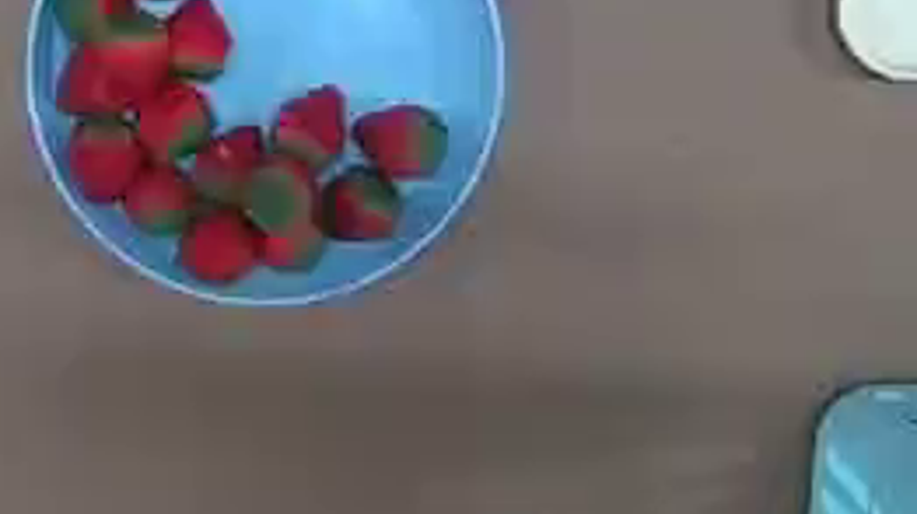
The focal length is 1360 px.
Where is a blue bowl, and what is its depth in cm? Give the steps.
Pixel: (379, 12)
Opposite edges: (26, 68), (502, 68)
Span in the image = 502 - 26 = 476 px
True span ~ 19.8 cm
Depth = focal length * true span / span in the image = 1360 * 19.8 / 476 = 56.6 cm
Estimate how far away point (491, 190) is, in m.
0.596
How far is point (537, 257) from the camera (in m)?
0.601
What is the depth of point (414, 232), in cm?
57.6
